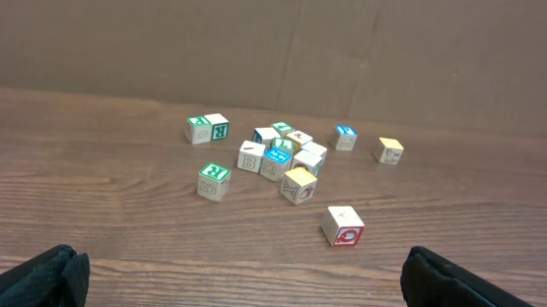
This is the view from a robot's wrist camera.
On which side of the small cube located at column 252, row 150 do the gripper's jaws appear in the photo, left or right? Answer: Left
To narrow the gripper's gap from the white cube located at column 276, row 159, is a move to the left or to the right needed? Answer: Right
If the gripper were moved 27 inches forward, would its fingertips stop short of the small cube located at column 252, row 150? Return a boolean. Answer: False
